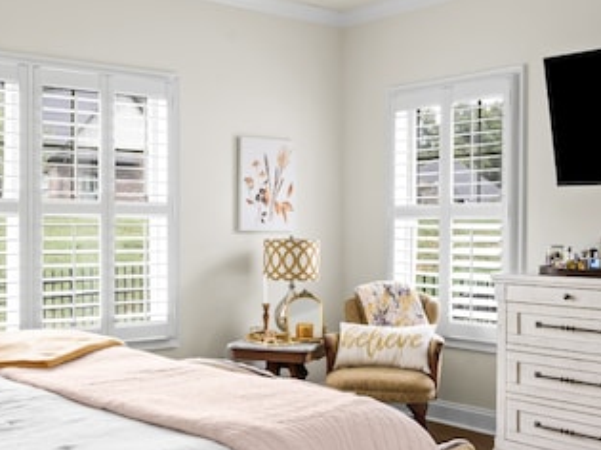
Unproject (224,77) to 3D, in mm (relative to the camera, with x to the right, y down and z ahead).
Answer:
(-464, -889, 5410)

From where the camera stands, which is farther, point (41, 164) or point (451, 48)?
point (451, 48)

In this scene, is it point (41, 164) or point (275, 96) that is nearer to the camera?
point (41, 164)

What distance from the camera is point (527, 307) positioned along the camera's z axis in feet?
14.6

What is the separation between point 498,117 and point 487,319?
1151mm

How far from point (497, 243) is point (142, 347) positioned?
210 centimetres

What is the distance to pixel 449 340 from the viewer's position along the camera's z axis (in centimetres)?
537

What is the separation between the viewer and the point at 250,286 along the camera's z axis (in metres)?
5.52

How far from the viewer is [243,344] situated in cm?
493

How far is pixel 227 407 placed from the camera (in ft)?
7.53

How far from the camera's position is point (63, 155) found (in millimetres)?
4672

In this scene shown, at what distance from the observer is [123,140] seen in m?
4.92

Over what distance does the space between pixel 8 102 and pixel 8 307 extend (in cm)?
105

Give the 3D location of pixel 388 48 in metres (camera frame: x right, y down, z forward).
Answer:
(0.55, -1.12, 5.78)

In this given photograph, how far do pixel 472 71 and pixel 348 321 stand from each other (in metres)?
1.61

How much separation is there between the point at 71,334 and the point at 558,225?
274 cm

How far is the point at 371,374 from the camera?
4608 millimetres

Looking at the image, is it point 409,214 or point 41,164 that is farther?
point 409,214

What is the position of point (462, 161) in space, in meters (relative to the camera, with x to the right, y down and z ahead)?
(0.95, -0.37, 5.32)

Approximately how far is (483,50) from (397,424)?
3415mm

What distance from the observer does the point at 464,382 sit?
5317 millimetres
